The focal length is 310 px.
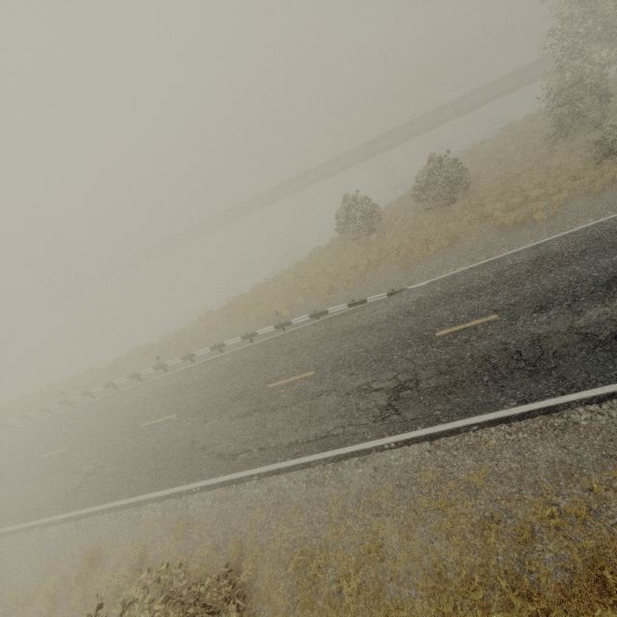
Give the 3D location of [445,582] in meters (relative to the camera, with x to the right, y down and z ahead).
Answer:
(3.09, 6.17, 6.95)

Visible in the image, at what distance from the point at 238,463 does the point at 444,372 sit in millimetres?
8163

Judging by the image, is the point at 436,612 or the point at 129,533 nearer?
the point at 436,612

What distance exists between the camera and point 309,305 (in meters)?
17.9

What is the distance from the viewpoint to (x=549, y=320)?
10.4 m

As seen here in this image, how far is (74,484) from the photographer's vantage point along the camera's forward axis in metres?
14.5

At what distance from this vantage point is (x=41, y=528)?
44.4 ft

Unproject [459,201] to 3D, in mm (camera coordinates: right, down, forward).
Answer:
(9453, -6674, 19328)

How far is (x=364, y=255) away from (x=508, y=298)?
9217 millimetres

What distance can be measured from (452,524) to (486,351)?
17.8ft

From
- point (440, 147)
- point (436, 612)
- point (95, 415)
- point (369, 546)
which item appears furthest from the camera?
point (440, 147)

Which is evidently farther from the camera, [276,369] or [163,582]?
[276,369]

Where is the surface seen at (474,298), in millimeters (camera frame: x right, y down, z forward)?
(6742, -410, 12508)

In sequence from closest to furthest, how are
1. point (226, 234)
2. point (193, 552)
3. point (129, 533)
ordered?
1. point (193, 552)
2. point (129, 533)
3. point (226, 234)

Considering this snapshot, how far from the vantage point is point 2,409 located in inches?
1006

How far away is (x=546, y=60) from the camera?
33.3m

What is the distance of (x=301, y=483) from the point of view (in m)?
10.1

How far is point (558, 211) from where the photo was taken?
581 inches

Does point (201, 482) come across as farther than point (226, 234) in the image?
No

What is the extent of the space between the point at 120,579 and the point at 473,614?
10209mm

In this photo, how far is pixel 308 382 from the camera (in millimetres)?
12953

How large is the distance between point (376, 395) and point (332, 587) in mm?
5435
